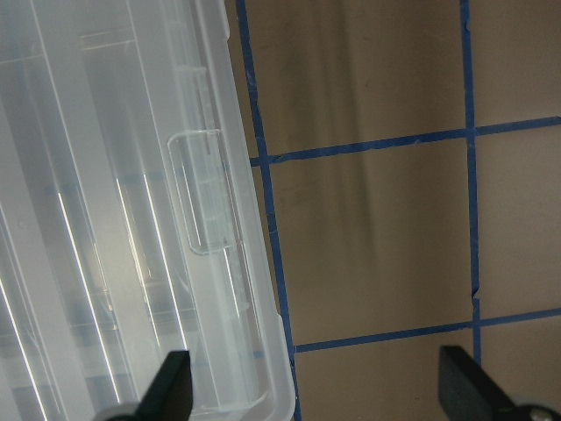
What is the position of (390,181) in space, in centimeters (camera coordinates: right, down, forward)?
(12.6, -3.3, 47.4)

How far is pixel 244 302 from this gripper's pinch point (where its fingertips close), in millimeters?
170

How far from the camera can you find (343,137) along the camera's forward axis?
46.1 cm

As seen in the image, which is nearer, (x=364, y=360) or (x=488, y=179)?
(x=488, y=179)

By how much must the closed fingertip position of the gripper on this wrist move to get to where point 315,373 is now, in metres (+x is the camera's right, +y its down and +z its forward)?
(0.030, 0.151, 0.363)

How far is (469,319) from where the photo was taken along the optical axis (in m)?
0.51

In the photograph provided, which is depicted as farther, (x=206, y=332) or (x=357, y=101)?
(x=357, y=101)

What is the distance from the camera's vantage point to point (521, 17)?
440 mm

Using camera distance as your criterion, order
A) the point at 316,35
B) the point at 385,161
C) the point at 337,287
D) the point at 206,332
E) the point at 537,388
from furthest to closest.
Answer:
the point at 537,388
the point at 337,287
the point at 385,161
the point at 316,35
the point at 206,332

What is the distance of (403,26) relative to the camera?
0.44 m

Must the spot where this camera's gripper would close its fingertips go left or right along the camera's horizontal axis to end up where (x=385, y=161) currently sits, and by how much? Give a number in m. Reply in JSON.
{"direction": "right", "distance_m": 0.106}

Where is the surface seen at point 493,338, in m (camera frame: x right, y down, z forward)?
(0.270, 0.165, 0.522)

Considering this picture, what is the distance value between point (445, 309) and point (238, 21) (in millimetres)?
417

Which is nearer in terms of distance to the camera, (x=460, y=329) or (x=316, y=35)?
(x=316, y=35)

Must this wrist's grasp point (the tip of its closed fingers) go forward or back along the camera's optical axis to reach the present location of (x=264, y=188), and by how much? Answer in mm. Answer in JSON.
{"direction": "forward", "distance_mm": 310}

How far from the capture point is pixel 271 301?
0.31m

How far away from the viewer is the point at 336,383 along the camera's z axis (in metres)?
0.53

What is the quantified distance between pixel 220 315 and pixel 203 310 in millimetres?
17

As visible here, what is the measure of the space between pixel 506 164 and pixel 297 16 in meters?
0.29

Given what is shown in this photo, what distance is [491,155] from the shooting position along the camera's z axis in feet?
1.54

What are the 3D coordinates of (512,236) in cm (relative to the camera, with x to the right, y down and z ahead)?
(27.8, 3.1, 49.3)

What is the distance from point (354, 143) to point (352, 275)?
0.16m

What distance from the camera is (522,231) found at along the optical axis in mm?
492

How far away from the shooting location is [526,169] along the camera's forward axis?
0.48 m

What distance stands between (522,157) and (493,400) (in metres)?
0.44

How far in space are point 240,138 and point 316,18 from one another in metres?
0.23

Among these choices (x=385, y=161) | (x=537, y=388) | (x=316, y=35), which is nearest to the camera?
(x=316, y=35)
